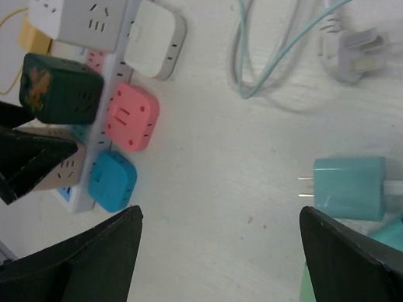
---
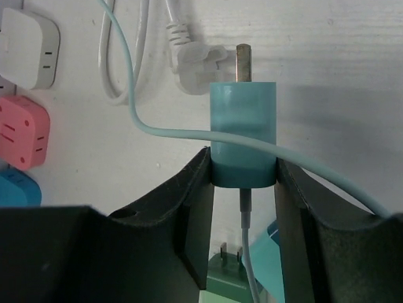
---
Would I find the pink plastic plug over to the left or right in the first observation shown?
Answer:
left
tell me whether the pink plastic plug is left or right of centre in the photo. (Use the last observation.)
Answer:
left
